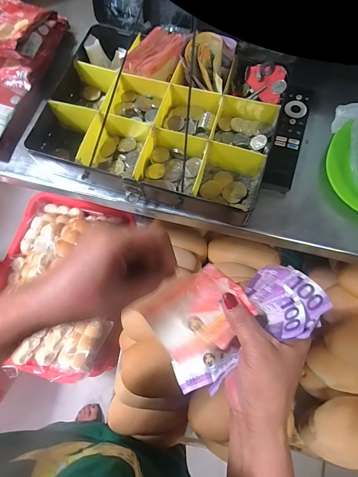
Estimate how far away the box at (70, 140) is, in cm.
39.2
